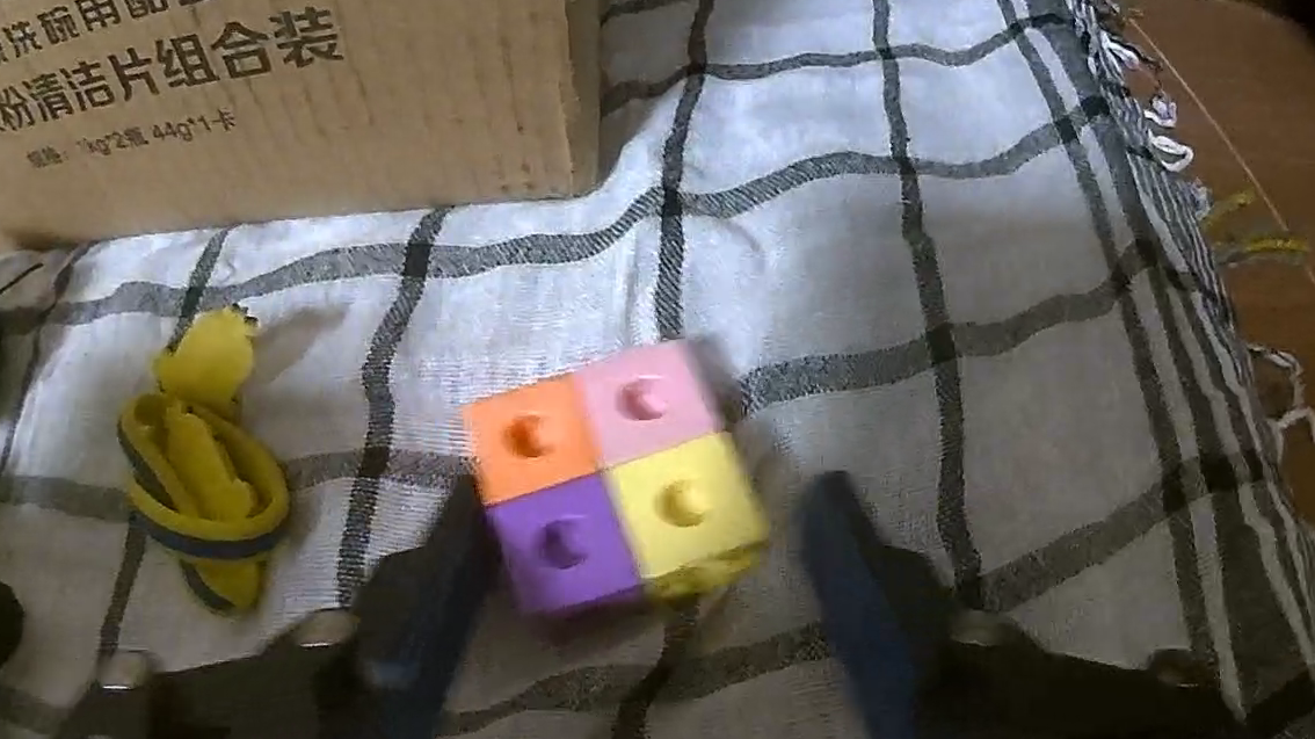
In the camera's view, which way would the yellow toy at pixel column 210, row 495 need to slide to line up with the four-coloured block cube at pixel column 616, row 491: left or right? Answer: Right.
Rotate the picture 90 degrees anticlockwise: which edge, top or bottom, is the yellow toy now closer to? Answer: Bottom.
